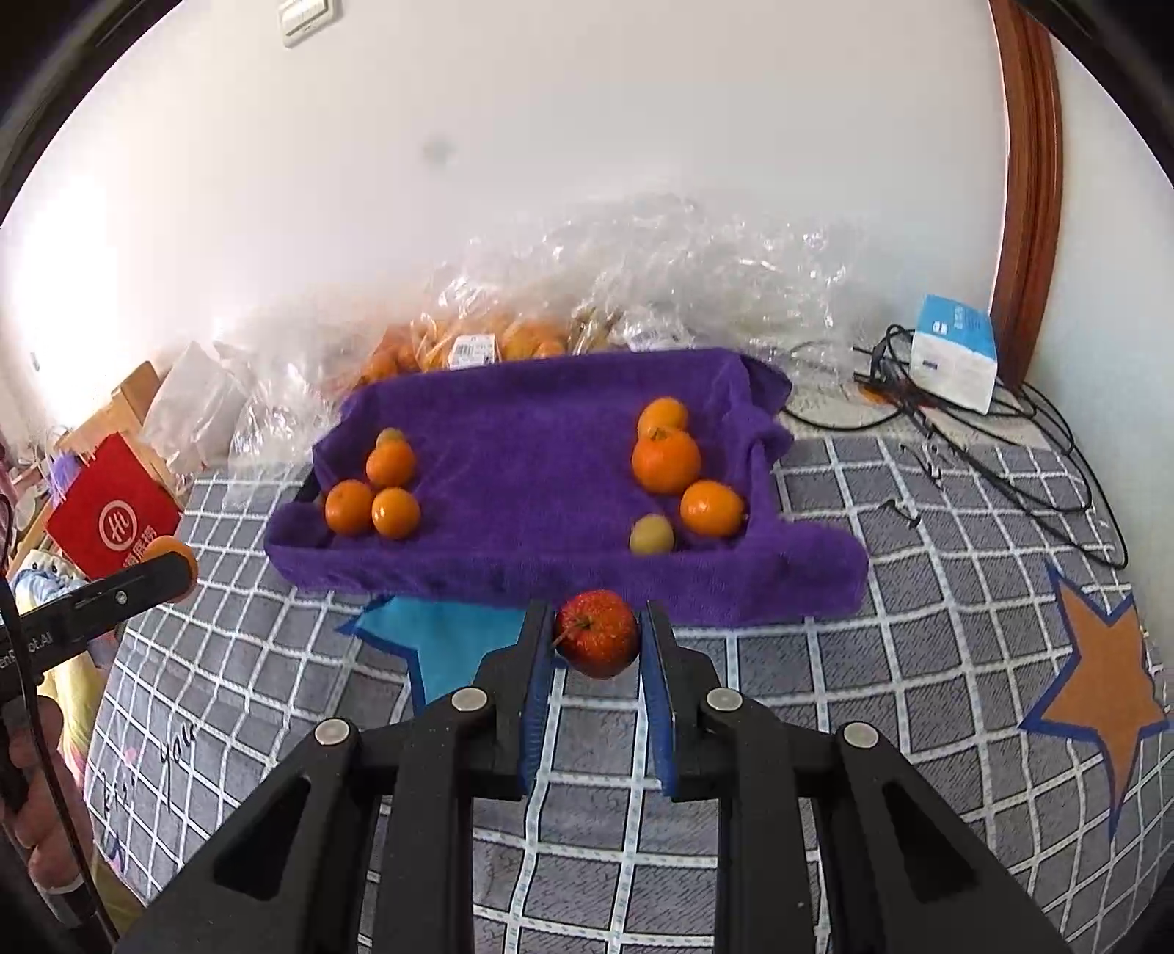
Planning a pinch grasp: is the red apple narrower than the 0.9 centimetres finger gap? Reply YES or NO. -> NO
